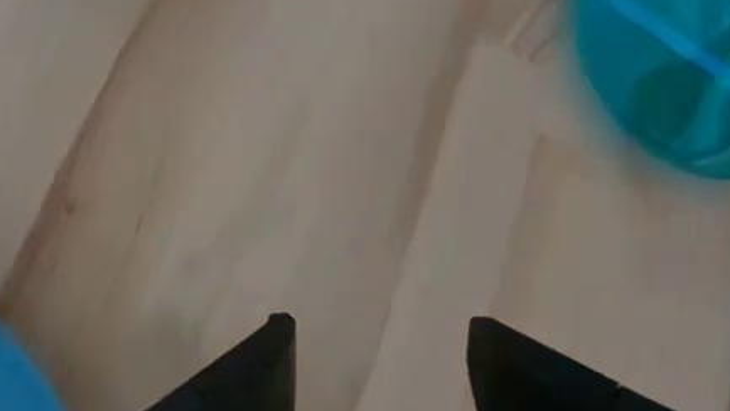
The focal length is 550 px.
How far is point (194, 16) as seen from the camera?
0.718 feet

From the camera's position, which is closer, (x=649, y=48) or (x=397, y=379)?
(x=397, y=379)

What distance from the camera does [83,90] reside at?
7.78 inches

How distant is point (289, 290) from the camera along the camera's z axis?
0.691 ft

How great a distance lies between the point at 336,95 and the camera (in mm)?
235

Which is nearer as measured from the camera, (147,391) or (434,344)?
(147,391)

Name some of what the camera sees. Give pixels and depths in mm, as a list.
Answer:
- cyan plate [675,51]: 317 mm

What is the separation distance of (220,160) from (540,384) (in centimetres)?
16.4

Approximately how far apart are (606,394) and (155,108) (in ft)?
0.607

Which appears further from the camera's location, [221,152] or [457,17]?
[457,17]

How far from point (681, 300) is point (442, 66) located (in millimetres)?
174

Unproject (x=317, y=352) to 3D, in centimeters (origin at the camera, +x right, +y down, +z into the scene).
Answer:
(-1.9, 5.8, 21.0)

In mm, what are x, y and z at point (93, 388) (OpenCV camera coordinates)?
(-93, 63, 178)

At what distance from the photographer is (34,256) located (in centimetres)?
18.0

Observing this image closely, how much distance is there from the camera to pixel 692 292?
0.948 feet

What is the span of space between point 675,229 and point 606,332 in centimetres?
7.3

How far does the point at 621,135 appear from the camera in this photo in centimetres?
29.0

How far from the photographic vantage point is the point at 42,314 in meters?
0.178
